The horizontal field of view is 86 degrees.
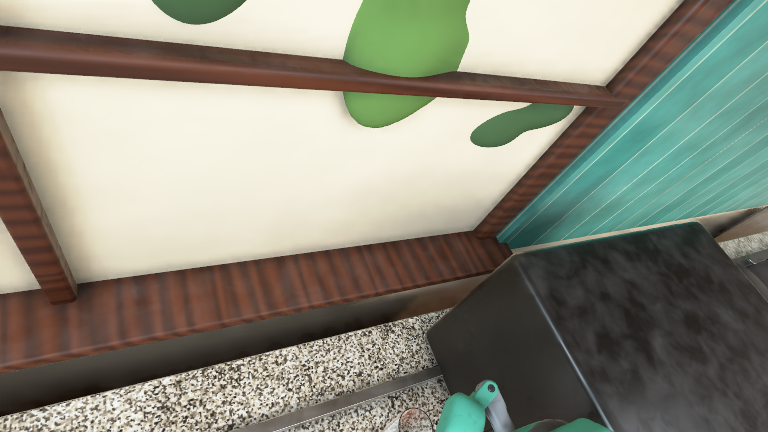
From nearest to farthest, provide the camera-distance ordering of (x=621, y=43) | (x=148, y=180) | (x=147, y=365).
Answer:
(x=148, y=180) → (x=621, y=43) → (x=147, y=365)

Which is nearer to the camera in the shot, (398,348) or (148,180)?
(148,180)

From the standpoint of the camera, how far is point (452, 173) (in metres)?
0.829

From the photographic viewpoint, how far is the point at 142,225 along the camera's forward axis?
635 mm

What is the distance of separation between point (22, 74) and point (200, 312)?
46.2 centimetres

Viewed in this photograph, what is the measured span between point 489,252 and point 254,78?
798 millimetres

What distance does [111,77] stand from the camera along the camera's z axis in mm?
397

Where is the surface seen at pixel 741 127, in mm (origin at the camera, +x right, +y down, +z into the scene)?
(885, -219, 1030)

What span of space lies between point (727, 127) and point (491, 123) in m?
0.692

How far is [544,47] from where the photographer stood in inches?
24.35

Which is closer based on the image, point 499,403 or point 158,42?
point 158,42

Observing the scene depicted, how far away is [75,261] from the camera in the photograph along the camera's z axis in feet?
2.133

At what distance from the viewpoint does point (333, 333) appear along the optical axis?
145.0 cm

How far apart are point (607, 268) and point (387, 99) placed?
0.498m

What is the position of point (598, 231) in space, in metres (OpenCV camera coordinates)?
(0.700, 0.051, 1.359)

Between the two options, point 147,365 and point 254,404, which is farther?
point 147,365

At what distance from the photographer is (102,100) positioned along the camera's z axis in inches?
17.56

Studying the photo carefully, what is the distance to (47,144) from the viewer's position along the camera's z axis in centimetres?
46.6

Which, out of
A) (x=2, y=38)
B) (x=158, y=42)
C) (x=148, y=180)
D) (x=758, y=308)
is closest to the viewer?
(x=2, y=38)

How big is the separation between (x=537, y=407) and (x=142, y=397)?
25.34 inches

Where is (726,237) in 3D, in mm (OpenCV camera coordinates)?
(1863, 117, 2264)

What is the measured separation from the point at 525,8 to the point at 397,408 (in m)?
0.729

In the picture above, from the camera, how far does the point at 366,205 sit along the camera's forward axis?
81.5cm
